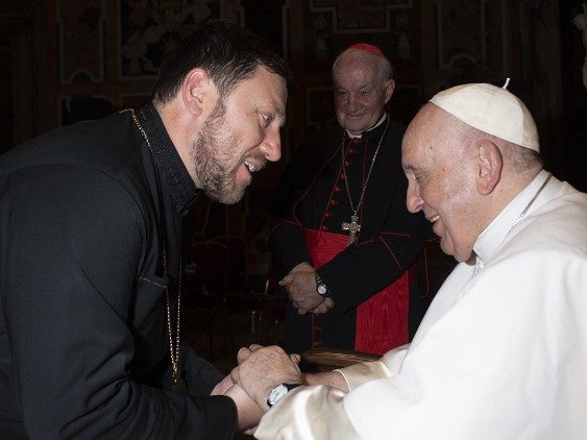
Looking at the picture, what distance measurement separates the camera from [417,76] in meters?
8.63

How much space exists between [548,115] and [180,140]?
642 cm

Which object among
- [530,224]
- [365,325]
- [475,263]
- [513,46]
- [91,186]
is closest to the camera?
[91,186]

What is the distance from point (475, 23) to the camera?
8.66 meters

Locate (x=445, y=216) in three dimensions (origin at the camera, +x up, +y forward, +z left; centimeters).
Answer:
(1, 195, -41)

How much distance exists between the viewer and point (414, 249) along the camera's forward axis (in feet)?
11.5

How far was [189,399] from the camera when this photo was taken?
5.67 feet

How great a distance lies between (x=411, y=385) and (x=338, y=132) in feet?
8.36

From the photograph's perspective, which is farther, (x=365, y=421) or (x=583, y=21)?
(x=583, y=21)

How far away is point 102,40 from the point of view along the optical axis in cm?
946

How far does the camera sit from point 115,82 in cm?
938

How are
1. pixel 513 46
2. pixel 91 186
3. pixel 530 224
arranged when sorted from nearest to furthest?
1. pixel 91 186
2. pixel 530 224
3. pixel 513 46

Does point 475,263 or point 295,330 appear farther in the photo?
point 295,330

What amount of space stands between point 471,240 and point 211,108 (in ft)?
2.54

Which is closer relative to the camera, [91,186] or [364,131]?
[91,186]

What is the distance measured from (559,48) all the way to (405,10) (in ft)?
7.62

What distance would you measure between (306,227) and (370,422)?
2.21 meters

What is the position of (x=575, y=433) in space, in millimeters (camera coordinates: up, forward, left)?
(-455, 1556, -601)

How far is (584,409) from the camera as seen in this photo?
1.56m

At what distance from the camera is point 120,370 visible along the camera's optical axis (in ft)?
4.91

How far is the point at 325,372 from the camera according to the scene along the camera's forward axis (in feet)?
7.62

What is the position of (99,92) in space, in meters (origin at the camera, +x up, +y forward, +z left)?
(1.65, 9.42, 2.51)

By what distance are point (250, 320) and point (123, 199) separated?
737cm
